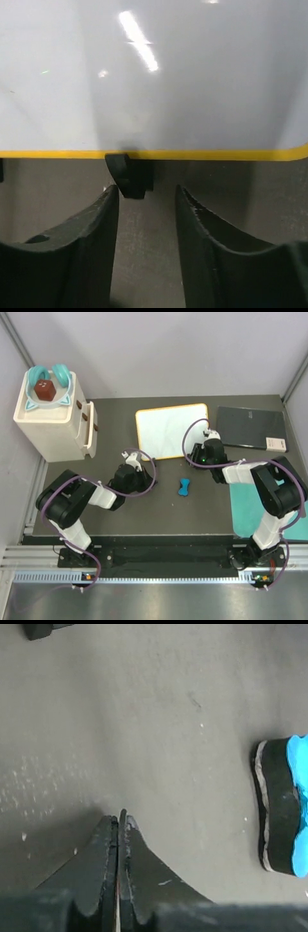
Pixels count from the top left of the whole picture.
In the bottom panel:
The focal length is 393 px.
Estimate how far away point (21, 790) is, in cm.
13.5
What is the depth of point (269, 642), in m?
0.225
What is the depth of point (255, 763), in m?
0.209
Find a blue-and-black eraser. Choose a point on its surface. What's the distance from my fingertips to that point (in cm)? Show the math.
Where the fingertips would meet: at (118, 825), depth ≈ 14.9 cm
Blue-and-black eraser: at (294, 805), depth ≈ 20.1 cm
Ahead = object depth - fingertip depth = 20.1 - 14.9 = 5.2 cm
Right of the fingertips ≈ 9.1 cm
Down from the fingertips ≈ -0.4 cm
Straight-line distance = sqrt(ahead^2 + right^2 + down^2) = sqrt(5.2^2 + 9.1^2 + (-0.4)^2) = 10.5 cm
